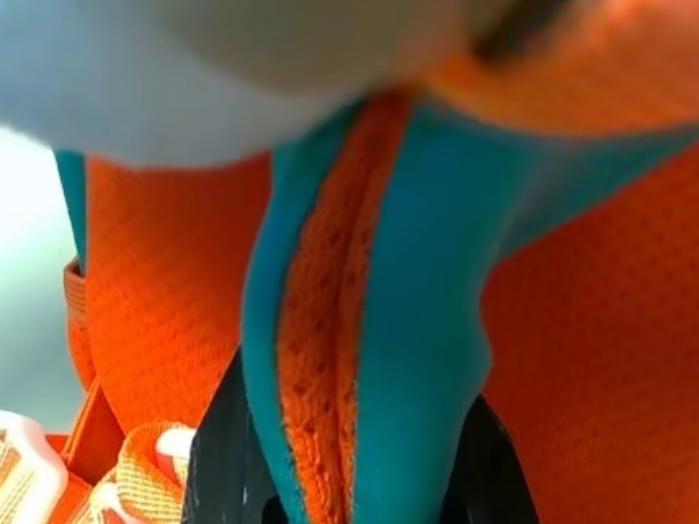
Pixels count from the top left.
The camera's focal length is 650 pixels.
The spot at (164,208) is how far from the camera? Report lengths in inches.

4.4 inches.

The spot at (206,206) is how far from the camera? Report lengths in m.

0.107 metres.

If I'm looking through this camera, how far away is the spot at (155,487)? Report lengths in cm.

10.7 centimetres.

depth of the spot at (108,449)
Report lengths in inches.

5.6 inches.

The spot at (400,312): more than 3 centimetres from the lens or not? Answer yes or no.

Yes.

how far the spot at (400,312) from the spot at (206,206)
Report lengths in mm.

54 millimetres.

